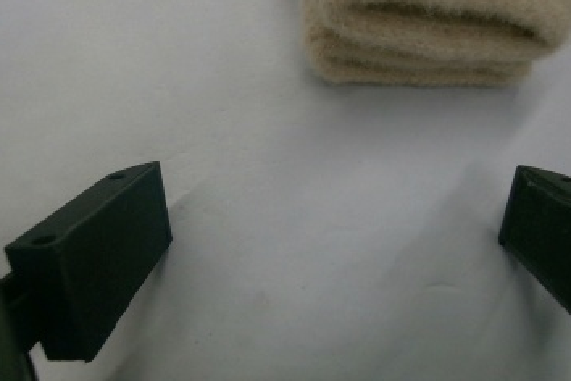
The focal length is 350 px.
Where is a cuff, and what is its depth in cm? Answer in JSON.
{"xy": [434, 37], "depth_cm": 9.7}
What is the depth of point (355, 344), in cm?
8.7
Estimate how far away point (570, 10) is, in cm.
9.4
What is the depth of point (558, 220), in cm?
7.1
